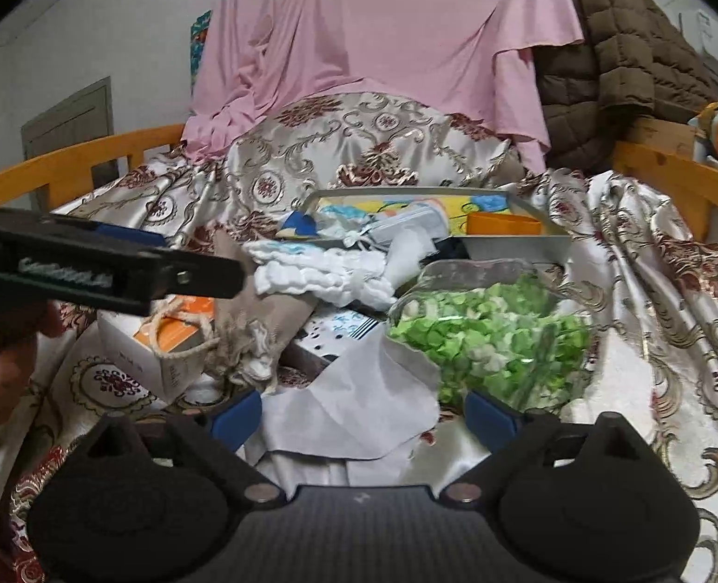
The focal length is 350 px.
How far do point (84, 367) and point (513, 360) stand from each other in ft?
0.921

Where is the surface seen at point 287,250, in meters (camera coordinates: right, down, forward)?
(-0.056, -0.033, 0.267)

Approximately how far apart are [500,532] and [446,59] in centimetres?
116.7

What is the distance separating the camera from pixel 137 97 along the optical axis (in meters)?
1.083

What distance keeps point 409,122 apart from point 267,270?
547 mm

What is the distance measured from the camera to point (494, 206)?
56.2cm

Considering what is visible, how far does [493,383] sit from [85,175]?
2.505ft

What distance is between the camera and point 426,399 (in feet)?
0.665

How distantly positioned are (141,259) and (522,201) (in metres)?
0.554

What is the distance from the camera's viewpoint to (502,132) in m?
0.687

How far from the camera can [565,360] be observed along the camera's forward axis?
0.188m

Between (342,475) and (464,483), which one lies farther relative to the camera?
(342,475)

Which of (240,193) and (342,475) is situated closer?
(342,475)

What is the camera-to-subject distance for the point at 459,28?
0.824 m

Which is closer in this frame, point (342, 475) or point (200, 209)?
point (342, 475)

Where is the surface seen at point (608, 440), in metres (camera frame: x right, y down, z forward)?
(0.064, 0.037, 0.065)

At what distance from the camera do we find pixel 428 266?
0.863ft

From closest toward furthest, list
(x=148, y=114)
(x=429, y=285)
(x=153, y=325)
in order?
(x=153, y=325)
(x=429, y=285)
(x=148, y=114)

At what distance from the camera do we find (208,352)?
7.25 inches

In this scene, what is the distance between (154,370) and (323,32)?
1.138 metres

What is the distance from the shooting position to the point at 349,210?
39.9 centimetres

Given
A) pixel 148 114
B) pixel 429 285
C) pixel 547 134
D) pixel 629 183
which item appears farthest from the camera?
pixel 148 114

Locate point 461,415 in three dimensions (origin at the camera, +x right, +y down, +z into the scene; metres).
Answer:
(0.068, 0.082, 0.212)
